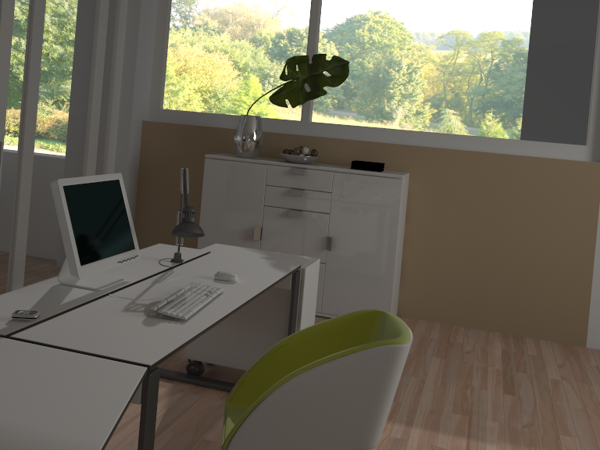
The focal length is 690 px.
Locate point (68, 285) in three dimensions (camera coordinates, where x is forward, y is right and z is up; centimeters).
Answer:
(277, -92, -24)

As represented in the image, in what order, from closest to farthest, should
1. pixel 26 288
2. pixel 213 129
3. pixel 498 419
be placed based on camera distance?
pixel 26 288 → pixel 498 419 → pixel 213 129

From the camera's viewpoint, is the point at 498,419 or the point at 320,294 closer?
the point at 498,419

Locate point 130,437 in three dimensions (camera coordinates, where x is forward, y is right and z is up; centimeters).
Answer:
(311, -73, -90)

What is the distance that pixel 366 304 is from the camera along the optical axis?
16.6ft

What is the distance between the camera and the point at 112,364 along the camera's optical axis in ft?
6.58

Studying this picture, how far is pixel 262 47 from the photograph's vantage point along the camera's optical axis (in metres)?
5.52

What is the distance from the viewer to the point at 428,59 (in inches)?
204

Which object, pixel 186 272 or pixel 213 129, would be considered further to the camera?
pixel 213 129

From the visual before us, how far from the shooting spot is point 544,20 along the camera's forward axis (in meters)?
4.92

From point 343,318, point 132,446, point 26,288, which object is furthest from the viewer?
point 132,446

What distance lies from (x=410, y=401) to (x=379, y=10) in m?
2.96

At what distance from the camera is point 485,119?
512 centimetres

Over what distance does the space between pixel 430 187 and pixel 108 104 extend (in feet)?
8.65

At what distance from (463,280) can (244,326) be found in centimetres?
215

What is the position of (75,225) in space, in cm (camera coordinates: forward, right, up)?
(263, -86, 0)

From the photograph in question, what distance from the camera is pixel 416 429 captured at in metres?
3.46

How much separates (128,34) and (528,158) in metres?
3.29

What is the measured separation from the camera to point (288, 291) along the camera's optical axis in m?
3.59

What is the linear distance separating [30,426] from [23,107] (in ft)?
10.8

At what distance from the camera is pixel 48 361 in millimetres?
1984

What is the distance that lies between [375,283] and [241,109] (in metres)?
1.81

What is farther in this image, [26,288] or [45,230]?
[45,230]
